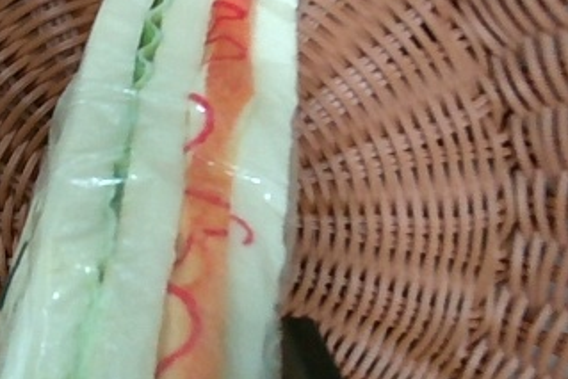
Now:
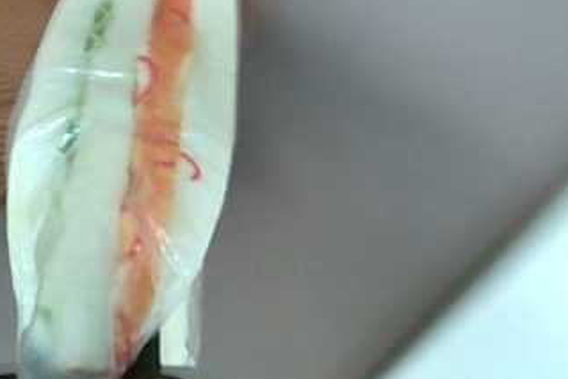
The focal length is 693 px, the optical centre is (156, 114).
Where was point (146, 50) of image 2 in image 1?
moved
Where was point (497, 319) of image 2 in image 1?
out of view
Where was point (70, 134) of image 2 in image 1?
moved
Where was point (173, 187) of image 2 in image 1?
moved
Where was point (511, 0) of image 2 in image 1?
out of view
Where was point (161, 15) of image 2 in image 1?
moved
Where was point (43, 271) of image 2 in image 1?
moved
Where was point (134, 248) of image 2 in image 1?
moved
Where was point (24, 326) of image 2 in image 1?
moved
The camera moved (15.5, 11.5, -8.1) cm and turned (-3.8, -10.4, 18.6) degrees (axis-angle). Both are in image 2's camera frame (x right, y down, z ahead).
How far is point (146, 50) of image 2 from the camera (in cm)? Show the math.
In image 1: it moved, so can't triangulate
Depth by eye ≈ 15.6 cm
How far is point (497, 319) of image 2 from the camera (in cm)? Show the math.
In image 1: out of view, so can't triangulate
Depth by eye ≈ 33.6 cm
